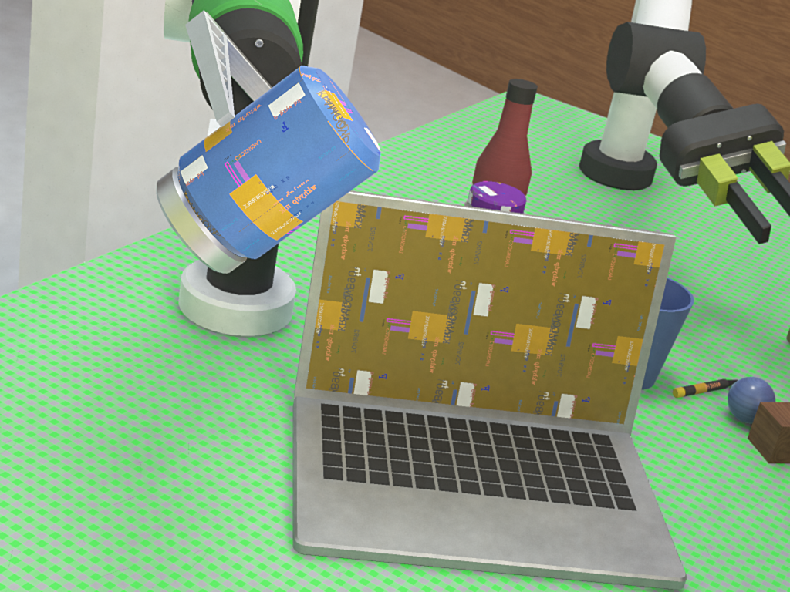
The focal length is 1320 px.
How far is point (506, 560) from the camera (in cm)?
101.2
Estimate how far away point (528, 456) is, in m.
1.145
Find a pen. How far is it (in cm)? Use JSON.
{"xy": [702, 388], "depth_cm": 132.0}
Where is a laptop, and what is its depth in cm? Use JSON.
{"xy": [479, 393], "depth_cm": 118.3}
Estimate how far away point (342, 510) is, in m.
1.032
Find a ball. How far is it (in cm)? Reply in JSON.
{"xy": [748, 397], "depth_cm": 126.5}
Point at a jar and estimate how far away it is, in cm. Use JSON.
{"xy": [268, 170], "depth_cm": 68.2}
